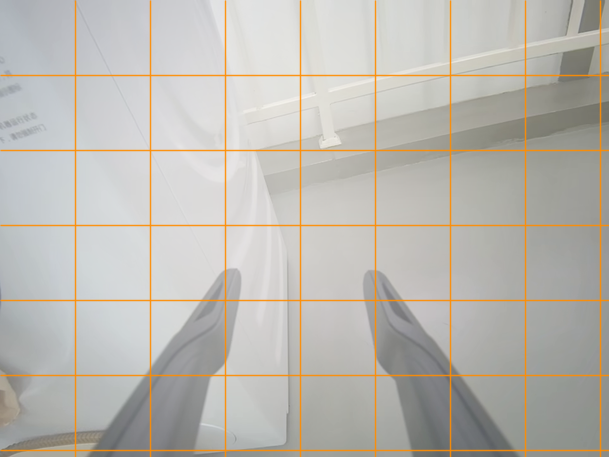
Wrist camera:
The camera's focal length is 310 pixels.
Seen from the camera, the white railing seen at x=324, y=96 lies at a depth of 107.0 cm.
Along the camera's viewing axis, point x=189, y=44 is 35.6 cm out.
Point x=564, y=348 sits 45.7 cm from the camera.
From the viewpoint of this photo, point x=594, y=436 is 35.8 cm away.
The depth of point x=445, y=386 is 6.5 cm.
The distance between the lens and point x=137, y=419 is 5.4 cm.
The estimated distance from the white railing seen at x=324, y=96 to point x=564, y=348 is 92.9 cm.
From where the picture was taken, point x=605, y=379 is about 40.8 cm away.
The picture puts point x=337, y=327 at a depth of 57.7 cm.
